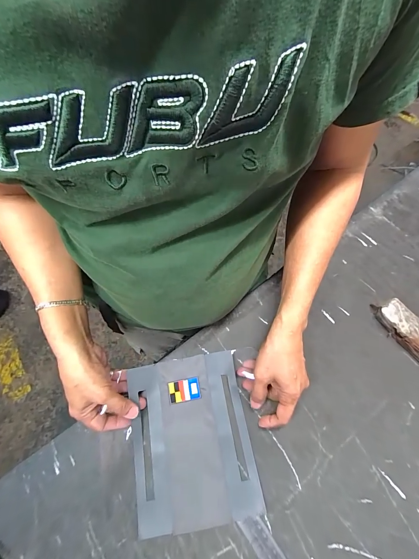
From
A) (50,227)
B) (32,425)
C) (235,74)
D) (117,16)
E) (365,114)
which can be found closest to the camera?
(117,16)

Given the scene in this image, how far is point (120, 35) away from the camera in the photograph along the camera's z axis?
12.1 centimetres

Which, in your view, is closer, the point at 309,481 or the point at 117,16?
the point at 117,16

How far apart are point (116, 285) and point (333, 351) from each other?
36.4cm

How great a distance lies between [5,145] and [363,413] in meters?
0.524

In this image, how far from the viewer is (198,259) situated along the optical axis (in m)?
0.253

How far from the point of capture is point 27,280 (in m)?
0.324

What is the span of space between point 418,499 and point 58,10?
23.59 inches

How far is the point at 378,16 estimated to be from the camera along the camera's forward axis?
0.460 feet

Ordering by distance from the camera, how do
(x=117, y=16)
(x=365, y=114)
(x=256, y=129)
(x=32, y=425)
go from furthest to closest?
(x=32, y=425)
(x=365, y=114)
(x=256, y=129)
(x=117, y=16)

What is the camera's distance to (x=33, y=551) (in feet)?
1.104

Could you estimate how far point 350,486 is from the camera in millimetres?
347

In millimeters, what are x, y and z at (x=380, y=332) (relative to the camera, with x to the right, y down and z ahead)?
(297, 91, 422)

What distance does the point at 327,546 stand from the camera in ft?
1.059

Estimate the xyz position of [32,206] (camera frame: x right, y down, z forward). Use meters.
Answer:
(-0.233, -0.095, 0.319)

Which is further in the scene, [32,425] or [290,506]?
[32,425]

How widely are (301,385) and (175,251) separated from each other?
255mm

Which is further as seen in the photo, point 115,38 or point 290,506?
point 290,506

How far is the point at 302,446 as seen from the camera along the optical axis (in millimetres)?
366

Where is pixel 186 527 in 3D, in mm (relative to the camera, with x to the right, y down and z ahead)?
(-32, 340, 333)

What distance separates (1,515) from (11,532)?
0.029 metres

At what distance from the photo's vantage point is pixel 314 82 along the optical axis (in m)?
0.153

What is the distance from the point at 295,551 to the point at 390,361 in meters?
0.304
